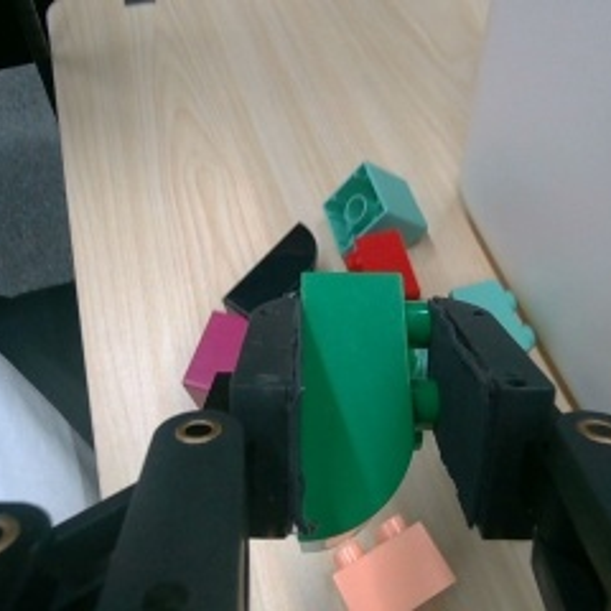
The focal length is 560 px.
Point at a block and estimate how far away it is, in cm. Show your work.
Location: (372, 207)
Edge pixels: (332, 224), (411, 196)
Size in the image = sqrt((411 - 332)^2 + (224 - 196)^2) = 84 px
Physical size ≈ 3.9 cm
Depth = focal length * physical size / size in the image = 560 * 3.9 / 84 = 26.0 cm
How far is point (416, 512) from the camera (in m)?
0.198
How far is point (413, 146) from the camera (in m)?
0.293
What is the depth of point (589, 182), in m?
0.156
